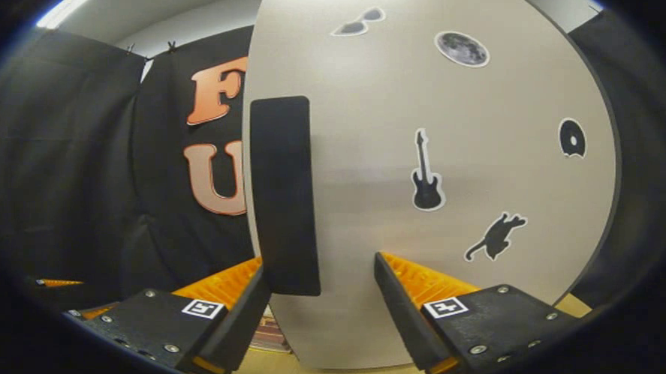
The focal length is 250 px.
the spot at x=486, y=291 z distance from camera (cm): 7.7
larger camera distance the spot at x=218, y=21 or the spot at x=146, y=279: spot at x=218, y=21
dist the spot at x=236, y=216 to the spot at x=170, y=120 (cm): 55.9
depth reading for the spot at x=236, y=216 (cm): 90.6
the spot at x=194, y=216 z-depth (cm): 85.3
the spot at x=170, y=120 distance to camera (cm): 82.5
